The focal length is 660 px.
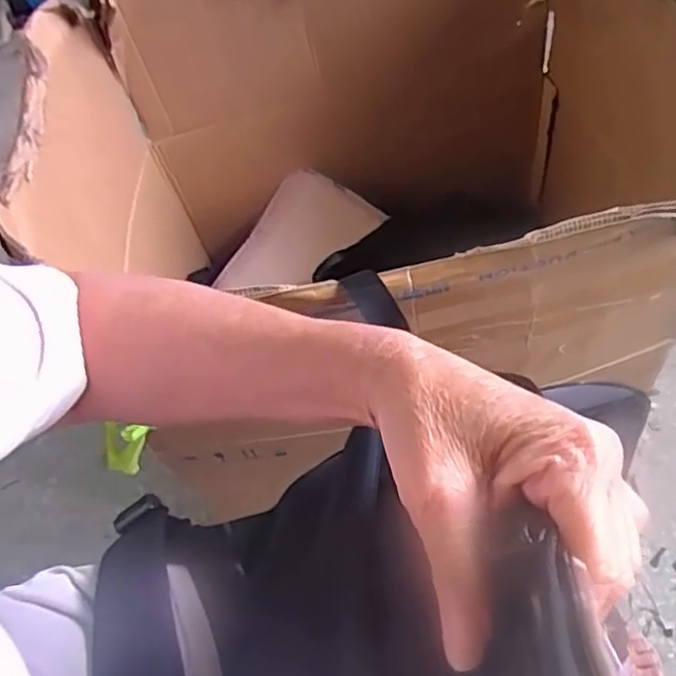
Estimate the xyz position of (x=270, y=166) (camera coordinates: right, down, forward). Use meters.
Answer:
(-0.103, -0.274, 1.095)

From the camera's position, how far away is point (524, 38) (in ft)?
3.037

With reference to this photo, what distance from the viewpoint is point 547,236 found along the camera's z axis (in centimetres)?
48.7

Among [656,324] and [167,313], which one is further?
[656,324]

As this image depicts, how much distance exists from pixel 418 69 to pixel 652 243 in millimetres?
589

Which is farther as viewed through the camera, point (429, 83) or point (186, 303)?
point (429, 83)

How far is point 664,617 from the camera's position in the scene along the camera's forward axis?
85.1 cm

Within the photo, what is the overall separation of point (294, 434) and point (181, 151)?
0.551 meters

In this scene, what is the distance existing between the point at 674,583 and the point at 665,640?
0.080m

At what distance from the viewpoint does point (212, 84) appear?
3.235 feet

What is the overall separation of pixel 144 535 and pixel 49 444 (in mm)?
737

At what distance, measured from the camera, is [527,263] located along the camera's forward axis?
0.494 metres

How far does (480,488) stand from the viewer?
204 mm

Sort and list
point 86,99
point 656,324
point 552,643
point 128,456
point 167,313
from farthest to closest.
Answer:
point 86,99 → point 128,456 → point 656,324 → point 167,313 → point 552,643

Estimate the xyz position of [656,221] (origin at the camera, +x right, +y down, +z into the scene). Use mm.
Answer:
(250, -90, 493)

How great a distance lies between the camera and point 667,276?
1.877ft

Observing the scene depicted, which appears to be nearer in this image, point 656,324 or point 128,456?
point 656,324

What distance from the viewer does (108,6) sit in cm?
80.3

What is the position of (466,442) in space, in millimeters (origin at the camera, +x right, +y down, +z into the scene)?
(41, 33, 203)

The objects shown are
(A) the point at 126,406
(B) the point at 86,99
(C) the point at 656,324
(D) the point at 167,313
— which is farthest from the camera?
(B) the point at 86,99

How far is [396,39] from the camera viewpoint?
95.9 centimetres

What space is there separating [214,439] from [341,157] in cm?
58.8

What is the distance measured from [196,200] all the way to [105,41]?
1.023 feet
